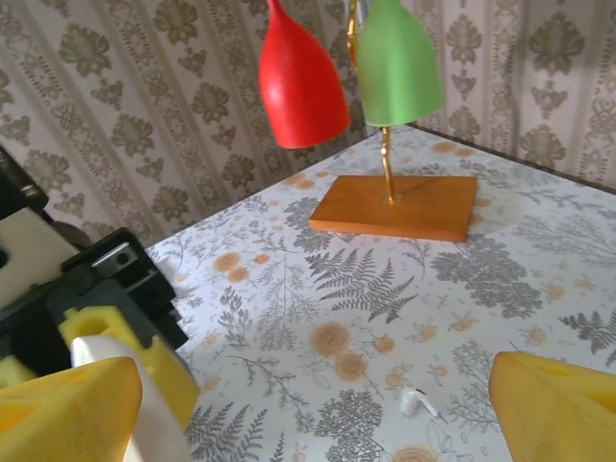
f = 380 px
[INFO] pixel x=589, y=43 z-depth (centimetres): 41
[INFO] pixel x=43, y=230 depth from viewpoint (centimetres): 15
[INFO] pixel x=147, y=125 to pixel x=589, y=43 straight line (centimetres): 62
